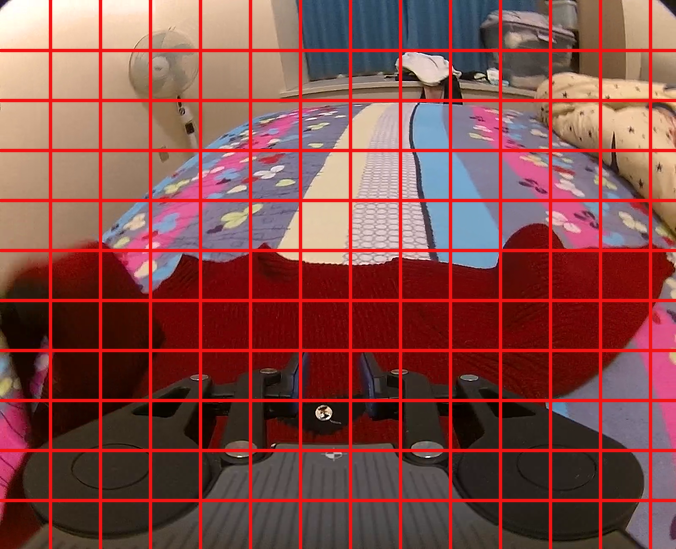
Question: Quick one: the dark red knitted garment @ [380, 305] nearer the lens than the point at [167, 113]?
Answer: yep

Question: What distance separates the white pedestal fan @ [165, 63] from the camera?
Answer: 1197 millimeters

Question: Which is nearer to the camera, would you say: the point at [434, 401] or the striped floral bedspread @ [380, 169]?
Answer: the point at [434, 401]

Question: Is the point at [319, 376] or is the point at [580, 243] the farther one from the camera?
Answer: the point at [580, 243]

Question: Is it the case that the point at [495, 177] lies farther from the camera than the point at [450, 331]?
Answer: yep

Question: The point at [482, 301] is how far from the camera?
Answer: 268 millimeters

